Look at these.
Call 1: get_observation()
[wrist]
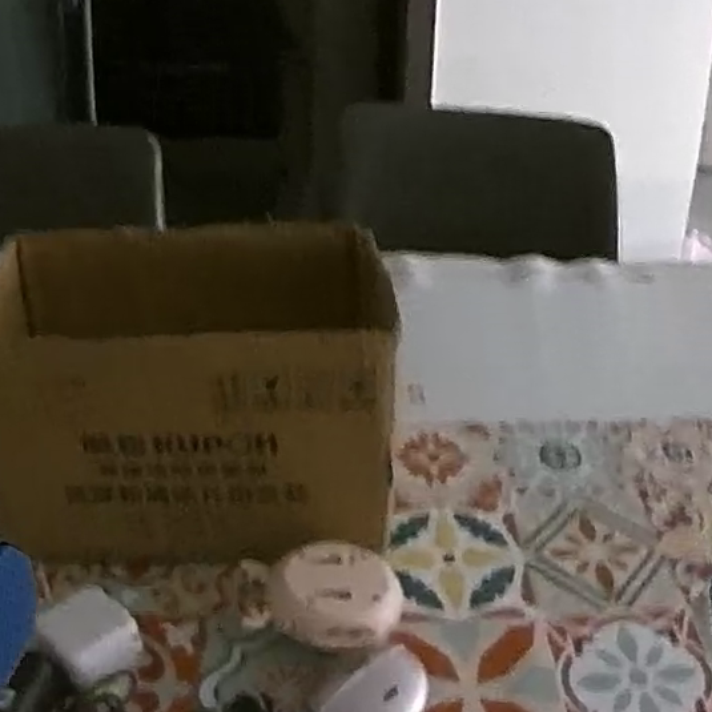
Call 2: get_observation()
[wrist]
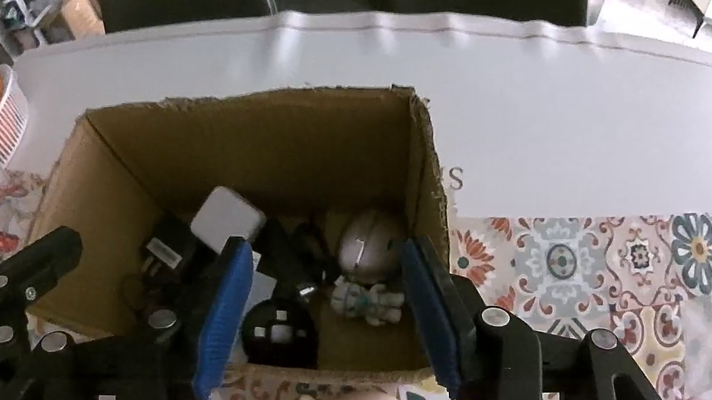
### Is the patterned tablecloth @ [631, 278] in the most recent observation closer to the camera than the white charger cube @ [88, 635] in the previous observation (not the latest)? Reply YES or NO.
YES

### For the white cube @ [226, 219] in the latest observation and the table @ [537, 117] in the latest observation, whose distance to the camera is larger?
the table

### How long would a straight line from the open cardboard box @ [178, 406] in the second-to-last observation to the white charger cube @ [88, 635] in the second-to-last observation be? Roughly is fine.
~126 mm

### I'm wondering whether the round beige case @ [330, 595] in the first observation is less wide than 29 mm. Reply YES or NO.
NO

